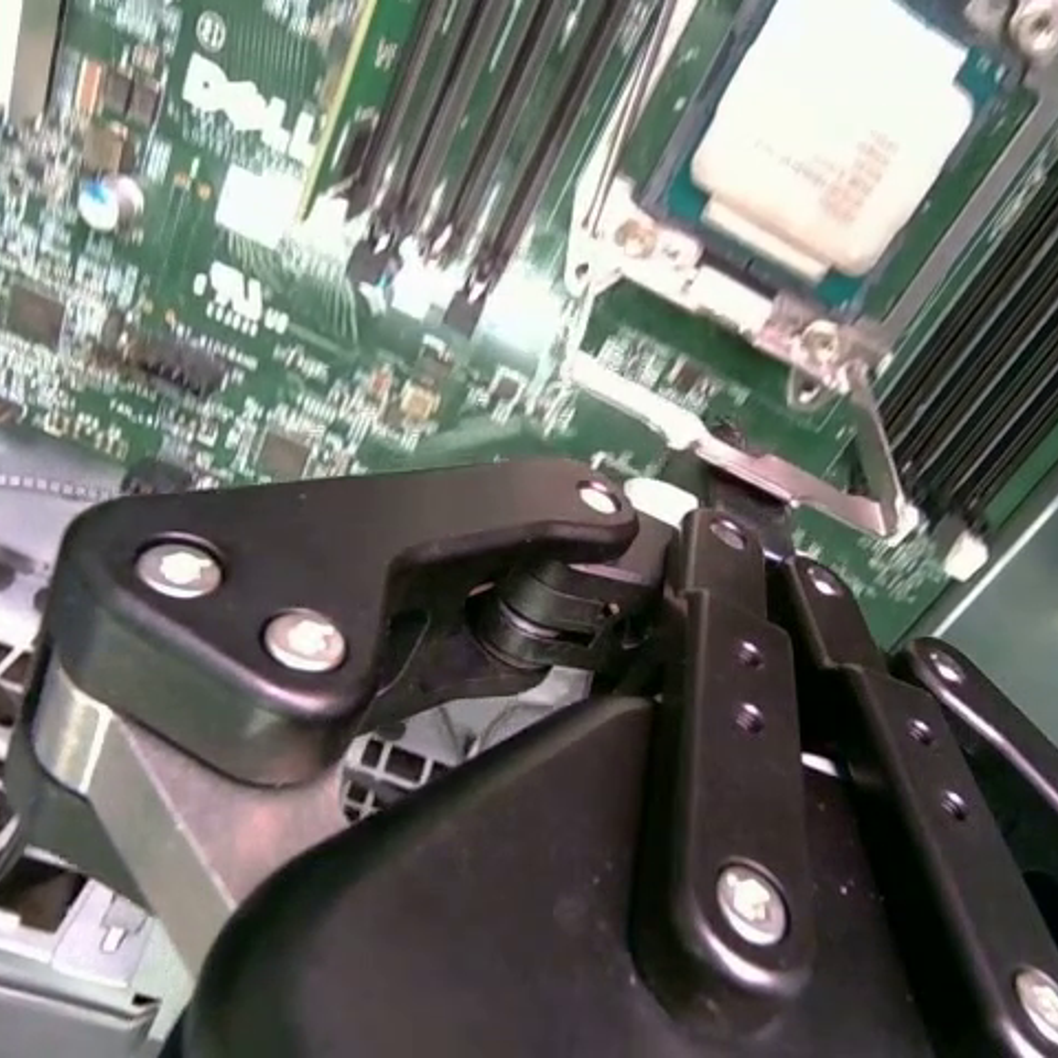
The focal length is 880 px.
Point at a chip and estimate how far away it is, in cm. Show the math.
Pixel: (34, 318)
Opposite edges: (8, 306), (62, 324)
Span in pixels = sqrt((62 - 8)**2 + (324 - 306)**2) = 57 px
Physical span ~ 1.2 cm
Depth = focal length * physical span / span in pixels = 880 * 1.2 / 57 = 18.5 cm
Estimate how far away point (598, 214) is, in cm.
17.6
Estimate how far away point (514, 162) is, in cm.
17.1
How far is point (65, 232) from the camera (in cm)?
18.0
